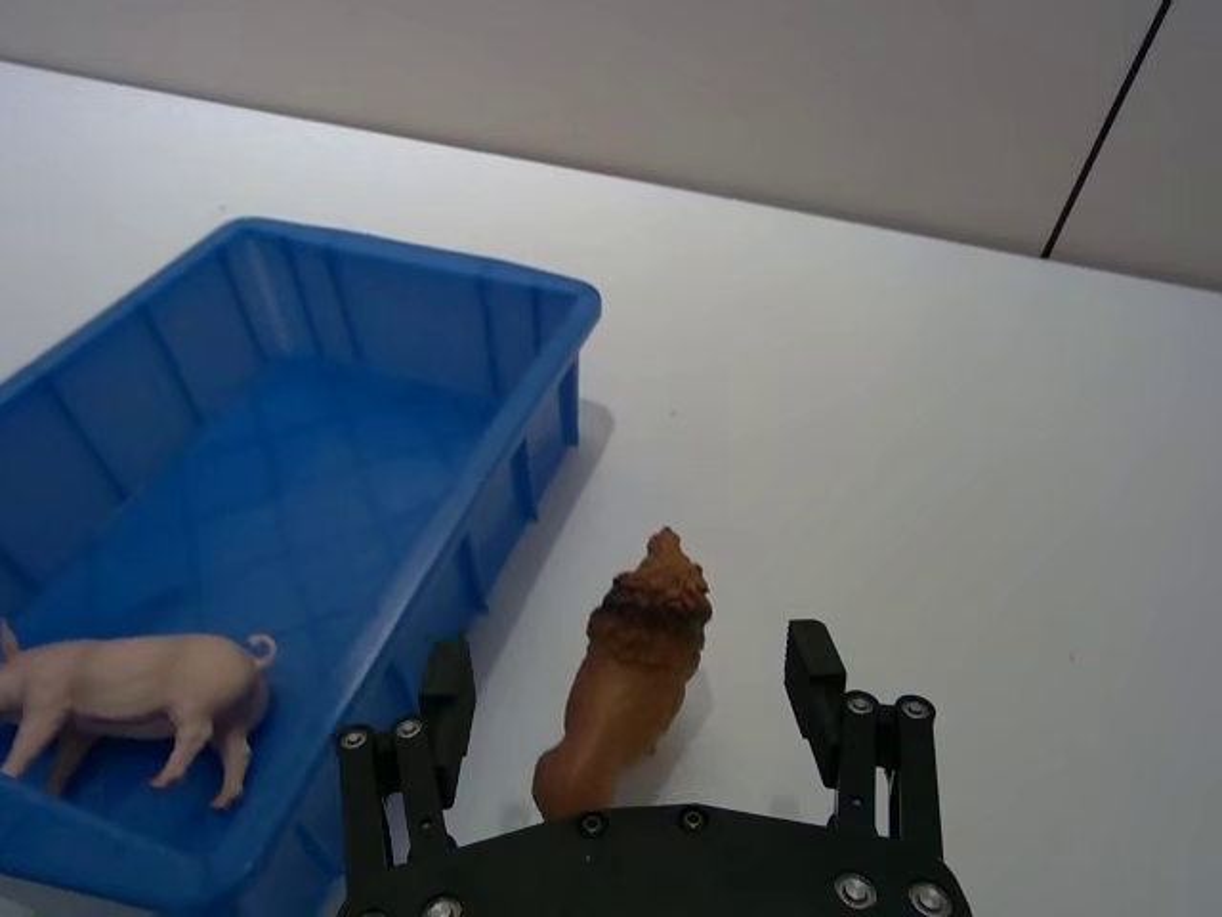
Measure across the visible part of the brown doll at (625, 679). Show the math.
Actual span ≈ 3.0 cm
Edge pixels: (581, 663), (683, 701)
Apparent span = √((683 - 581)² + (701 - 663)²) = 109 px
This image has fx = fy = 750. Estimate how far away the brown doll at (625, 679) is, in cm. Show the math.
Depth = focal length × actual span / apparent span = 750 × 3.0 / 109 = 20.6 cm
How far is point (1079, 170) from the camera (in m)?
0.43
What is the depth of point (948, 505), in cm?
31.9
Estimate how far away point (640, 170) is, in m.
0.53
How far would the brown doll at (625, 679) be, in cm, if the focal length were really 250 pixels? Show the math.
Depth = focal length × actual span / apparent span = 250 × 3.0 / 109 = 6.9 cm
